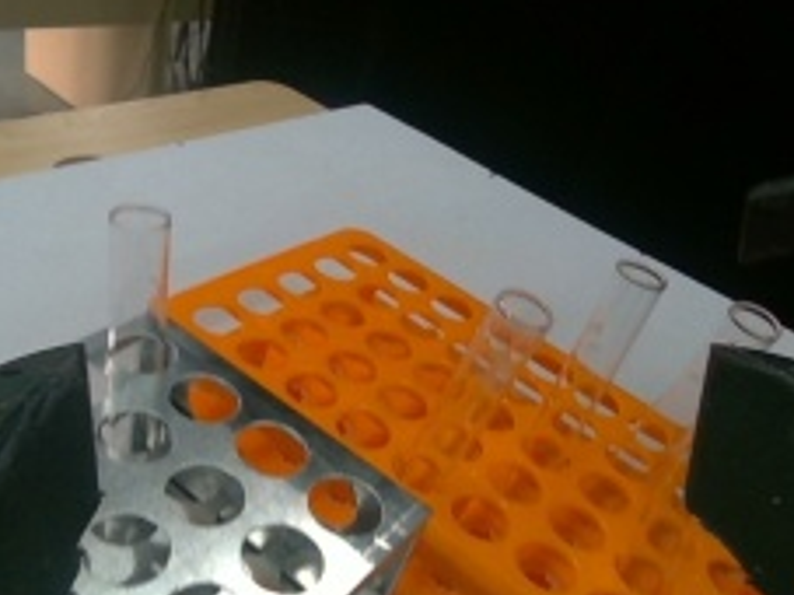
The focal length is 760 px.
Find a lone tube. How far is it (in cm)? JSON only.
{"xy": [138, 285], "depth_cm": 19.1}
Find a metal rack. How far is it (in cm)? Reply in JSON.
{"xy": [274, 547], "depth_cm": 17.0}
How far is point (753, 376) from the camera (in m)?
0.089
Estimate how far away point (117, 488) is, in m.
0.168
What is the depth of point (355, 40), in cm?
141.1
